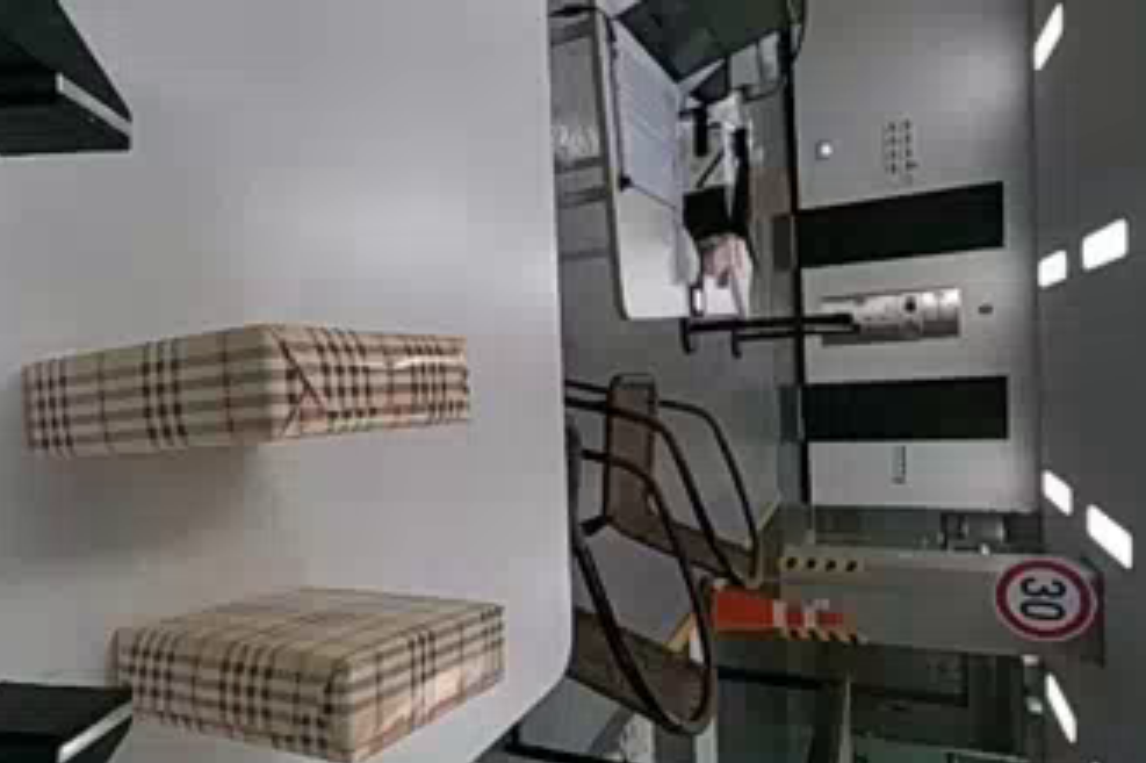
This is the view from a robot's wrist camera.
[INFO] the plaid box width: 3 cm
[INFO] the plaid box depth: 19 cm
[INFO] the plaid box length: 14 cm
